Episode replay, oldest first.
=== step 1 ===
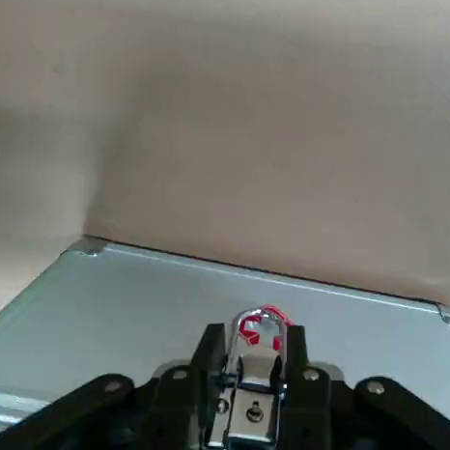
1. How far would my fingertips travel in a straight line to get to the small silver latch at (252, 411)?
26 millimetres
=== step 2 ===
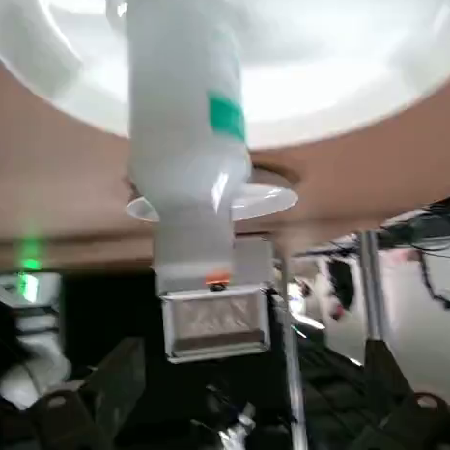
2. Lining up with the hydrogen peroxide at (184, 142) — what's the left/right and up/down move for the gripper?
left: 24 millimetres; up: 82 millimetres
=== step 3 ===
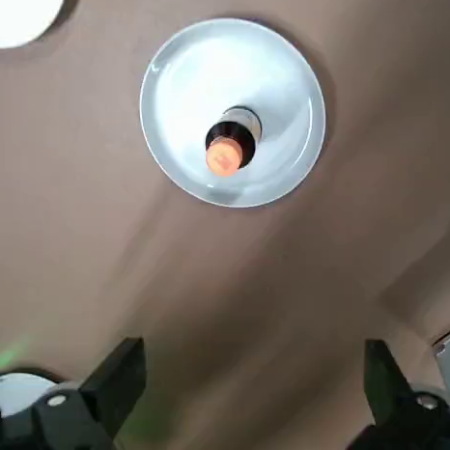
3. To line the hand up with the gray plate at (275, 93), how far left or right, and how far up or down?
right: 3 millimetres; up: 151 millimetres
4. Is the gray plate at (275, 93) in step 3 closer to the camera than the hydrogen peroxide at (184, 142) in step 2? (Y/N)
N
